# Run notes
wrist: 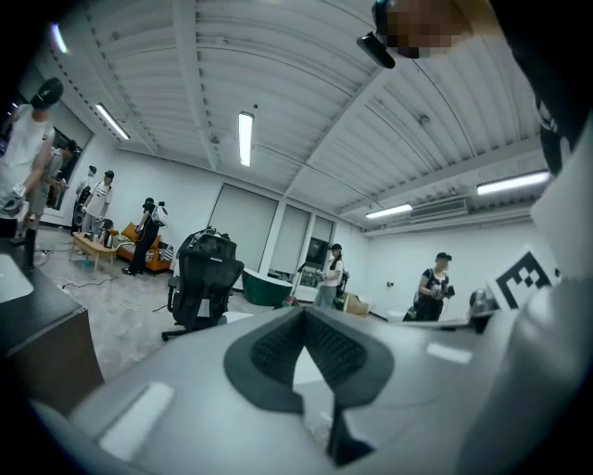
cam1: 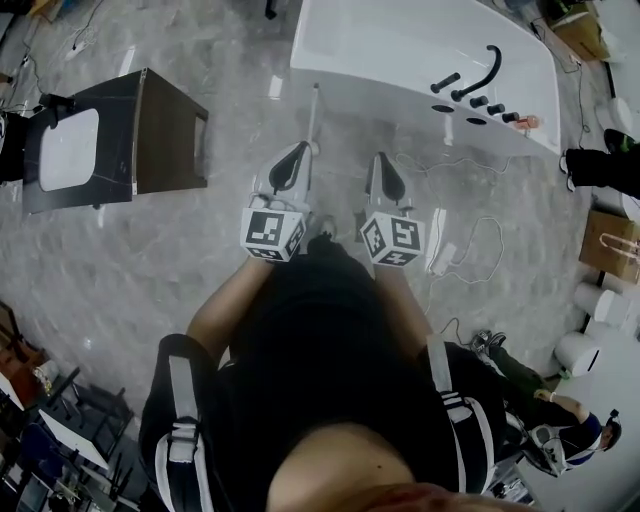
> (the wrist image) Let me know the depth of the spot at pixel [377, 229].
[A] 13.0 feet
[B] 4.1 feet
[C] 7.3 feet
[A]
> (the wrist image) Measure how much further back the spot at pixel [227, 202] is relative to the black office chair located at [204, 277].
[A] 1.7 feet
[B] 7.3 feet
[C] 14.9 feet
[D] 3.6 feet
[B]
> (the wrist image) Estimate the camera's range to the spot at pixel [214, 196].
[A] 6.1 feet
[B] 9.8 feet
[B]
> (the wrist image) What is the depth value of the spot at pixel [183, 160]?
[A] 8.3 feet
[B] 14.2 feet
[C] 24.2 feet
[A]
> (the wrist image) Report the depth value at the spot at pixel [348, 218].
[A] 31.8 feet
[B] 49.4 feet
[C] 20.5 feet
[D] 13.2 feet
[D]
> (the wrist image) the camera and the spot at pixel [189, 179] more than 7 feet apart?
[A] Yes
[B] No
[A]
